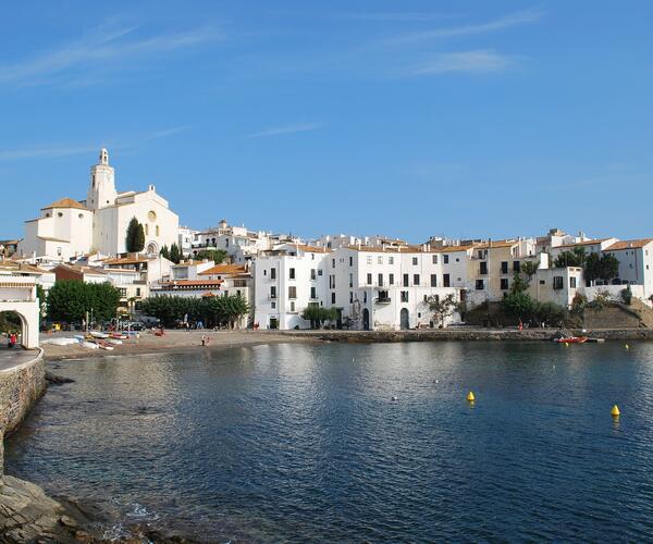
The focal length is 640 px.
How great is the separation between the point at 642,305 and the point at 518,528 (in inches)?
2804

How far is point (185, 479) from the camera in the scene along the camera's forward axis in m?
21.1

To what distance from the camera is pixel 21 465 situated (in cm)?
2231

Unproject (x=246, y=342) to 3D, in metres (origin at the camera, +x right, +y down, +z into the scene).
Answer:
(-8.84, 7.76, 71.25)

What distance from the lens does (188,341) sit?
69750 mm

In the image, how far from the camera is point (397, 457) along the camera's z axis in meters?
23.4

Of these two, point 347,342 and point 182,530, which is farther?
point 347,342

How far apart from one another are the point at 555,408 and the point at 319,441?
1328cm

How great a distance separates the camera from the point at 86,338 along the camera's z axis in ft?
212

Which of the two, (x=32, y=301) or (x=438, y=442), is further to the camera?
(x=32, y=301)

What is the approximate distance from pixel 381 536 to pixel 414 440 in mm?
9687

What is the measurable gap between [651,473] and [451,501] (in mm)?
7394

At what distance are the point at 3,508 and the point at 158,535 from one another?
405 cm

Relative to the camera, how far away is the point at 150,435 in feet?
87.5

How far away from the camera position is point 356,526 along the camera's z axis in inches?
676

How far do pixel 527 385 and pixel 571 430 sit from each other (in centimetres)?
1245

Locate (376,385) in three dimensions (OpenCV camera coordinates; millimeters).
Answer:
(3075, 7063, 40031)

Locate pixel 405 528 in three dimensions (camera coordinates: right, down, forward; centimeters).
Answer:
(208, 675, 1697)

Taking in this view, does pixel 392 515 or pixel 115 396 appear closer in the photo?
pixel 392 515

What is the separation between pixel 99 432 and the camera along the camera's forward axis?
27094mm

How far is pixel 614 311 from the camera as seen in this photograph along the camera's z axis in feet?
258

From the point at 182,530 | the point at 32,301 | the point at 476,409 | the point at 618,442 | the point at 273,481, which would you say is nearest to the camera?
the point at 182,530

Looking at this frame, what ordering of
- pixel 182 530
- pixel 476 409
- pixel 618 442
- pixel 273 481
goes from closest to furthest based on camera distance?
pixel 182 530 < pixel 273 481 < pixel 618 442 < pixel 476 409
